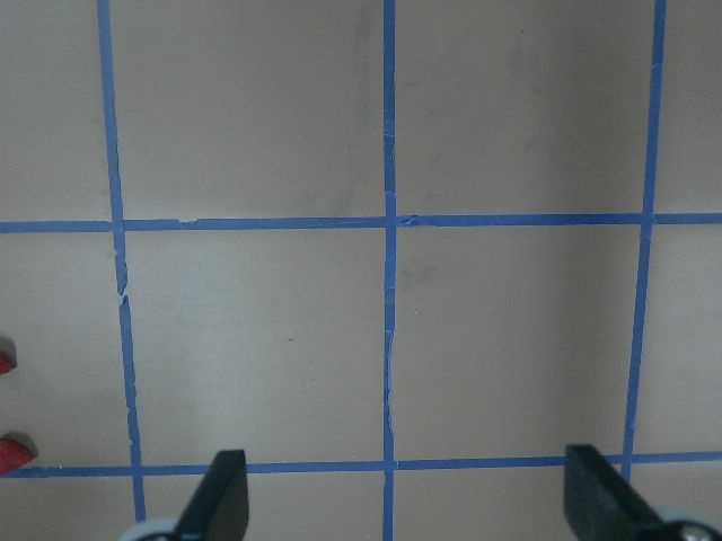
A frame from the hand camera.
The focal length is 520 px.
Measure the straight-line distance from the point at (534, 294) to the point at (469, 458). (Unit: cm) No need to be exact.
around 17 cm
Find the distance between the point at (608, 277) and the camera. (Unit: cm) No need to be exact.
around 49 cm
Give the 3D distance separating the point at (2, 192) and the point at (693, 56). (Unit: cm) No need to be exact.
around 62 cm
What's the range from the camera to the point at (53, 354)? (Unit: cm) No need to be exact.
around 48 cm
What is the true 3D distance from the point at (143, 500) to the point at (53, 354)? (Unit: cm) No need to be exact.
around 17 cm
